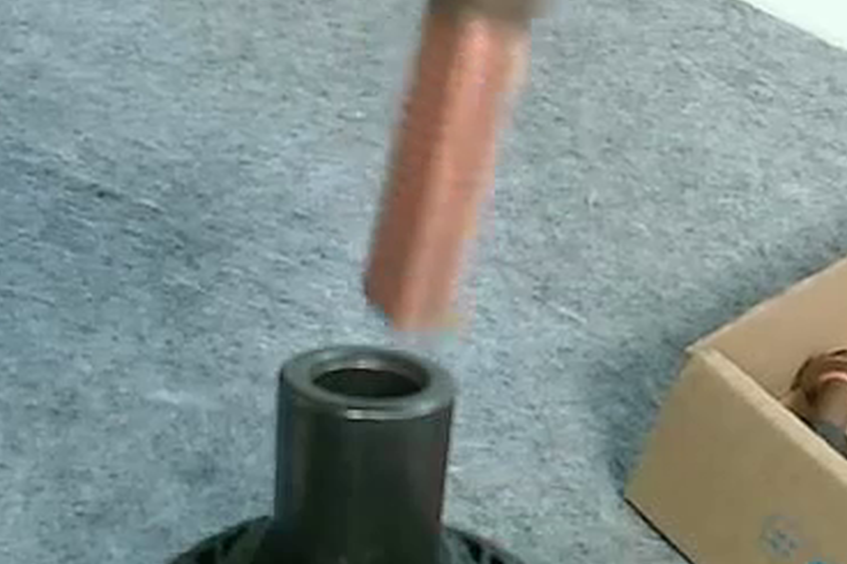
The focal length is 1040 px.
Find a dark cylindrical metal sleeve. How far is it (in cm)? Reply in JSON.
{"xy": [362, 413], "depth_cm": 10.2}
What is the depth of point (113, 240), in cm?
29.5
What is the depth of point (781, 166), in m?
0.373
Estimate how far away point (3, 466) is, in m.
0.236
